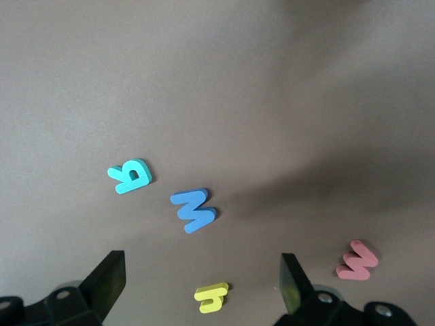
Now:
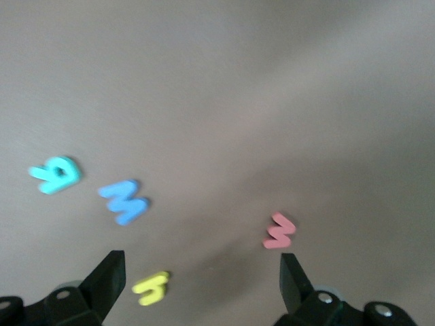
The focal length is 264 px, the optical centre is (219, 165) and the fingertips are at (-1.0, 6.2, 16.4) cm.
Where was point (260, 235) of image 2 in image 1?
[334, 262]
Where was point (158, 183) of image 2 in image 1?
[228, 193]
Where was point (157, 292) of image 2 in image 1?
[215, 302]
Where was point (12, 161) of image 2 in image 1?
[91, 160]
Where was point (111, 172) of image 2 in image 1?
[182, 177]
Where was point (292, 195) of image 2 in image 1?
[379, 224]
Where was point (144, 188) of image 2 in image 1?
[213, 197]
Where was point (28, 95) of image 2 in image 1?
[109, 95]
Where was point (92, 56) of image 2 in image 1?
[173, 56]
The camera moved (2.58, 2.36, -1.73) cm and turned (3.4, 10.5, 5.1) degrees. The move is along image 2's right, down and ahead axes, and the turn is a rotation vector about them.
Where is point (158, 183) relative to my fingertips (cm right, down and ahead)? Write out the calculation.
In image 1: (228, 193)
Lens distortion: small
Corrected for the turn = (228, 193) rotated by (-3.4, -10.5, -5.1) degrees = (182, 211)
Disparity in y = 211 − 183 = 28 px
Pixels from centre = 211 − 165 = 46 px
Depth = (focal length × move down − pixels from centre × move ahead) ÷ disparity = (264 × 2.36 − 46 × (-1.73)) ÷ 28 = (623.04 − (-79.58)) ÷ 28 = 702.62 ÷ 28 = 25.1 cm
Right of the camera = (x − centre x) × depth ÷ focal length = (158 − 219) × 25.1 ÷ 264 = -5.8 cm
Down from the camera = (y − centre y) × depth ÷ focal length = (183 − 165) × 25.1 ÷ 264 = 1.7 cm
From the fingertips = (right, down, depth) − fingertips = (-5.8, 1.7, 25.1) − (-1.0, 6.2, 16.4) = (-4.8, -4.5, 8.7) cm
Between the fingers? no
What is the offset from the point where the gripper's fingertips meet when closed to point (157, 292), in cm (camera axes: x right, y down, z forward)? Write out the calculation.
In image 1: (215, 302)
Lens distortion: small
Corrected for the turn = (215, 302) rotated by (-3.4, -10.5, -5.1) degrees = (179, 327)
Disparity in y = 327 − 292 = 35 px
Pixels from centre = 327 − 165 = 162 px
Depth = (focal length × move down − pixels from centre × move ahead) ÷ disparity = (264 × 2.36 − 162 × (-1.73)) ÷ 35 = (623.04 − (-280.26)) ÷ 35 = 903.3 ÷ 35 = 25.8 cm
Right of the camera = (x − centre x) × depth ÷ focal length = (157 − 219) × 25.8 ÷ 264 = -6.1 cm
Down from the camera = (y − centre y) × depth ÷ focal length = (292 − 165) × 25.8 ÷ 264 = 12.4 cm
From the fingertips = (right, down, depth) − fingertips = (-6.1, 12.4, 25.8) − (-1.0, 6.2, 16.4) = (-5.1, 6.2, 9.4) cm
Between the fingers? no
